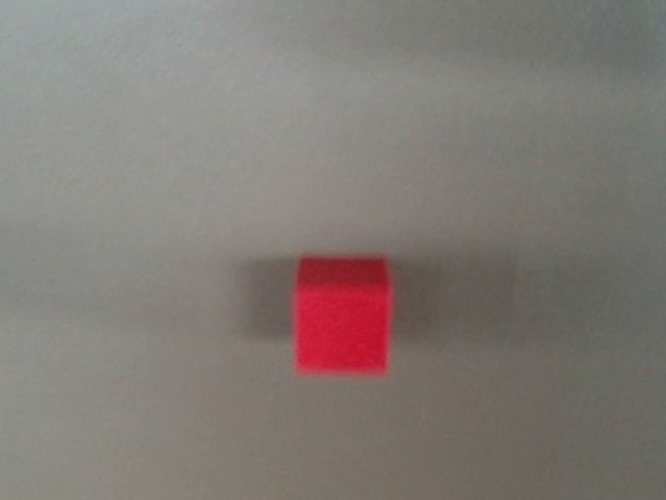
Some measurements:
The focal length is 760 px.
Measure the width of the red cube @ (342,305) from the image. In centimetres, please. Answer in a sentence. Width-wise, the red cube @ (342,305) comes in at 3.4 centimetres.
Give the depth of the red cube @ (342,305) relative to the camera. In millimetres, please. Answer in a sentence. The red cube @ (342,305) has a depth from the camera of 276 millimetres.
